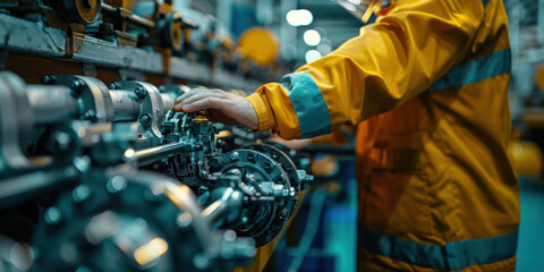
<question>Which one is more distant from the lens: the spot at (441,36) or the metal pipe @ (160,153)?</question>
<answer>spot at (441,36)</answer>
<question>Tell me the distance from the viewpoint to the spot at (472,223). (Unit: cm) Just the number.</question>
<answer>155</answer>
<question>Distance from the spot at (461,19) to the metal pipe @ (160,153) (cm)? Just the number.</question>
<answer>89</answer>
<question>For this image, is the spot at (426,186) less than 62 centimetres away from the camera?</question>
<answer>Nope</answer>
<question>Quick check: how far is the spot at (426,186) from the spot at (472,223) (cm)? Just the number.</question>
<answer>17</answer>
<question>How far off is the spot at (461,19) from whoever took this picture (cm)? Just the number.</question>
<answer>142</answer>
